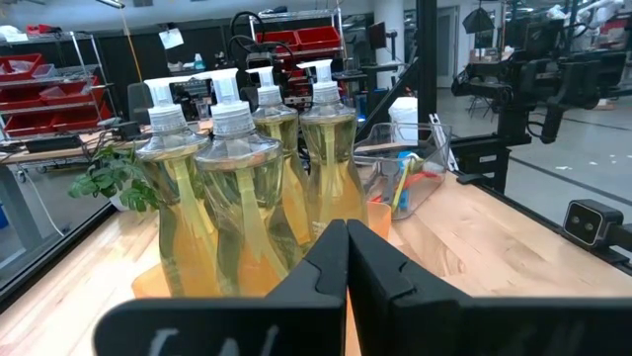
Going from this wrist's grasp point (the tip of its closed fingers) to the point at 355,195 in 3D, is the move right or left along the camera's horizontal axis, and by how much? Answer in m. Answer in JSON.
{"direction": "right", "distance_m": 0.031}

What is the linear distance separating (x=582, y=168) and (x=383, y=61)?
104.05 inches

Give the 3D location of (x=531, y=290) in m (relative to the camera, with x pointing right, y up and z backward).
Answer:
(0.228, -0.117, -0.339)

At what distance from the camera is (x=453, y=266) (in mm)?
390

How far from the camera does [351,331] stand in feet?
1.020

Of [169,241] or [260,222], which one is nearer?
[260,222]

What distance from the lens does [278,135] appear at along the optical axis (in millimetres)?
373

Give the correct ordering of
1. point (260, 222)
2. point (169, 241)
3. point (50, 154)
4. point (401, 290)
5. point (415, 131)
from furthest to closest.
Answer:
1. point (50, 154)
2. point (415, 131)
3. point (169, 241)
4. point (260, 222)
5. point (401, 290)

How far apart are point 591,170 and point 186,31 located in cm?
517.6

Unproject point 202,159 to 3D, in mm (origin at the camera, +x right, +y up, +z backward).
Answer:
(-78, 14, -216)

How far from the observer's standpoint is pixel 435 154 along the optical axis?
0.730 metres

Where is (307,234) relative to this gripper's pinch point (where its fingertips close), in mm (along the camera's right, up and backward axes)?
(-25, -51, -310)

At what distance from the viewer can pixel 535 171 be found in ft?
9.434

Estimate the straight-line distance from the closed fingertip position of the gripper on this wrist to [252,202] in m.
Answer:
0.137

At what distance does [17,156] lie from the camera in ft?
5.946

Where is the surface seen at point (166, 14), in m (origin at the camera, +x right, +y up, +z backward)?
(-2.199, 2.403, -4.571)

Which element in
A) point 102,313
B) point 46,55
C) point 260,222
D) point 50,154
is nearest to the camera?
point 260,222

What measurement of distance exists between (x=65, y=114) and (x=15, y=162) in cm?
317.0

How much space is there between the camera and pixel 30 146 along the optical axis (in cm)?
184.9

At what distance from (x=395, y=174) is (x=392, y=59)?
4.127 m

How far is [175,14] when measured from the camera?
4.604m

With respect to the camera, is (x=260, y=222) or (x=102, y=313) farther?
(x=102, y=313)

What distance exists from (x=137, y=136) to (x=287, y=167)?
1.883 m

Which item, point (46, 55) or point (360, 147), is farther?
point (46, 55)

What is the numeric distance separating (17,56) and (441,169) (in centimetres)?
568.9

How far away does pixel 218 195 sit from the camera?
23.0cm

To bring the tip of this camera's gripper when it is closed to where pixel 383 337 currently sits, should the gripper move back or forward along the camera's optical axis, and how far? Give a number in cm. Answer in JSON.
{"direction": "back", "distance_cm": 4.3}
